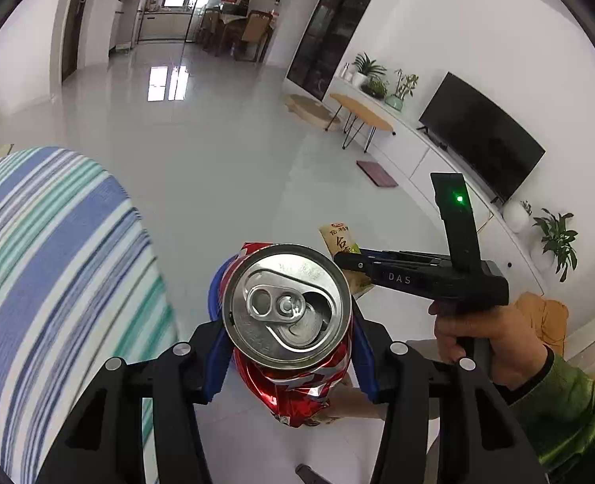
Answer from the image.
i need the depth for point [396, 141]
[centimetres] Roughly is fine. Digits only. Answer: 159
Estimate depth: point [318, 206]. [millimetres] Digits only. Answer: 1124
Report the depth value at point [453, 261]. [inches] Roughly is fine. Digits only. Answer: 7
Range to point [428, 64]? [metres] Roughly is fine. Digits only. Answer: 1.34
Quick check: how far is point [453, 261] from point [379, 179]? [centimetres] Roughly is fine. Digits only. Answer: 151
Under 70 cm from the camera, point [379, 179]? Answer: No
